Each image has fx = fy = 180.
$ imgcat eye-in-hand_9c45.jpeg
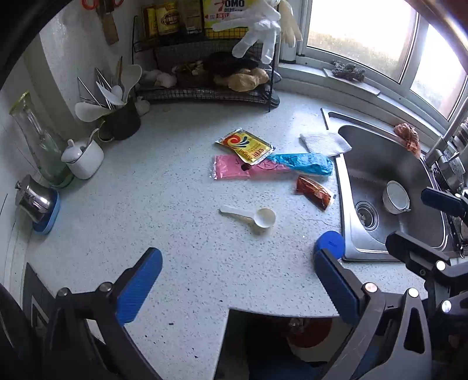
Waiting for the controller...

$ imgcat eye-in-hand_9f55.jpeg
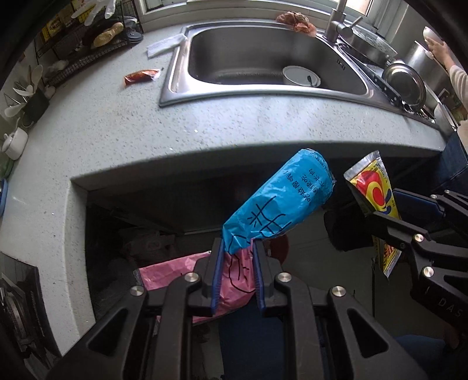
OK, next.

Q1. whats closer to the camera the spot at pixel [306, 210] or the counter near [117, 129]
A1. spot at pixel [306, 210]

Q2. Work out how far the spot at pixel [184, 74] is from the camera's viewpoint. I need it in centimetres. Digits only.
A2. 25.0

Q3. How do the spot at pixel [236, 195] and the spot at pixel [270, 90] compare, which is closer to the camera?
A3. spot at pixel [270, 90]

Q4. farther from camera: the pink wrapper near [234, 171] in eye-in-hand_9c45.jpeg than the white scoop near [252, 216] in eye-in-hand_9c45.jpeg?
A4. yep

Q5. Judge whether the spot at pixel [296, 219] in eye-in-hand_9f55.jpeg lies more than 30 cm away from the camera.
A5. nope

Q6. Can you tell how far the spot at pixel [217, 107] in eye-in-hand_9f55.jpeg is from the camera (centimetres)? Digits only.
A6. 21.5

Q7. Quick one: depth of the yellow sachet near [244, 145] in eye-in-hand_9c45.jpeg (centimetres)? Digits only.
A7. 33.2

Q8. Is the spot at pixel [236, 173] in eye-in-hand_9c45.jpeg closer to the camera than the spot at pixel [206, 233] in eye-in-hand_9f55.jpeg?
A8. yep

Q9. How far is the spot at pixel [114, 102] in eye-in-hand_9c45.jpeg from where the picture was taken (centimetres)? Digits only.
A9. 26.9

